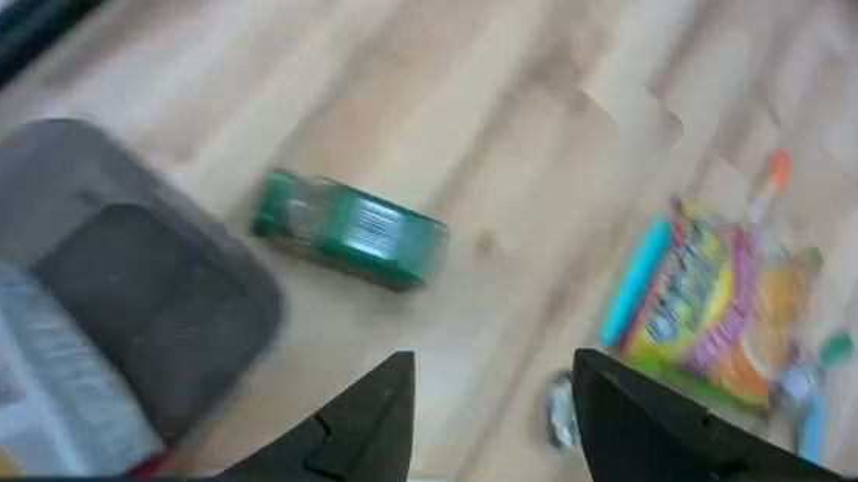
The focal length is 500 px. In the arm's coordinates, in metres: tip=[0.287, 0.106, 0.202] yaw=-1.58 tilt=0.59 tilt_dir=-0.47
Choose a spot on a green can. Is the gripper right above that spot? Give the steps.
Green can: at (351, 227)
Where the gripper would land: (370, 369)
Offset right in the picture ≈ -0.019 m
Offset up in the picture ≈ 0.079 m
Picture right, in the arm's axes = (cos(yaw), sin(yaw)) = (cos(-1.58), sin(-1.58)) = (-0.009, -1.000)
Picture up, in the arm's axes = (-sin(yaw), cos(yaw)) = (1.000, -0.009)
Move = offset right × picture right + offset up × picture up = -0.019 × (-0.009, -1.000) + 0.079 × (1.000, -0.009) = (0.079, 0.018) m
Target = tip + move = (0.287, 0.106) + (0.079, 0.018) = (0.366, 0.124) m
Length of the move = √(0.079² + 0.018²) = 0.081 m
Lined up (within 0.02 m)? 0.081 ≥ 0.02, so no
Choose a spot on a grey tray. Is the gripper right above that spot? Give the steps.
Grey tray: at (122, 302)
Where the gripper would land: (370, 369)
Offset right in the picture ≈ -0.140 m
Offset up in the picture ≈ 0.037 m
Picture right, in the arm's axes = (cos(yaw), sin(yaw)) = (cos(-1.58), sin(-1.58)) = (-0.009, -1.000)
Picture up, in the arm's axes = (-sin(yaw), cos(yaw)) = (1.000, -0.009)
Move = offset right × picture right + offset up × picture up = -0.140 × (-0.009, -1.000) + 0.037 × (1.000, -0.009) = (0.038, 0.140) m
Target = tip + move = (0.287, 0.106) + (0.038, 0.140) = (0.325, 0.246) m
Length of the move = √(0.038² + 0.140²) = 0.145 m
Lined up (within 0.02 m)? 0.145 ≥ 0.02, so no
